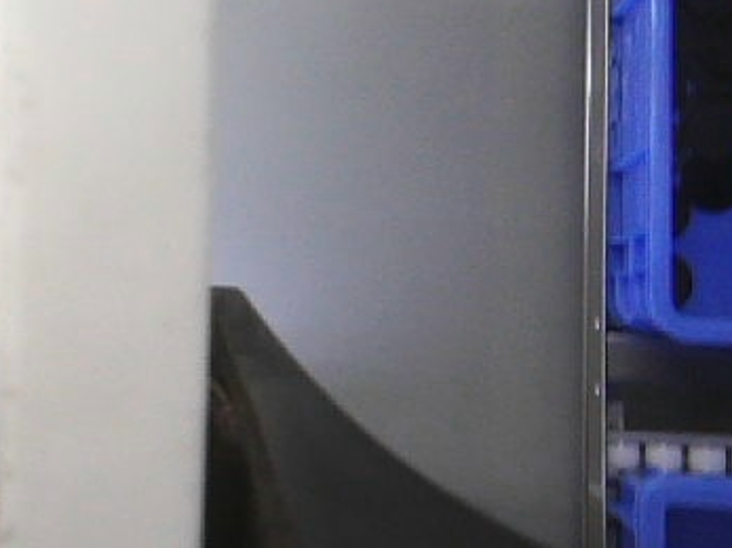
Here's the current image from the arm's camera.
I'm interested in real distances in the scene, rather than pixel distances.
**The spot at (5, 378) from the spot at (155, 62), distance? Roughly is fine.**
That's roughly 3 cm.

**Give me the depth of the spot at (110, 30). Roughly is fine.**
Maybe 8 cm.

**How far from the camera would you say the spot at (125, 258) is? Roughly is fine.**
It's roughly 8 cm from the lens.

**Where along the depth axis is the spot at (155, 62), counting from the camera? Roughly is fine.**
Approximately 8 cm.

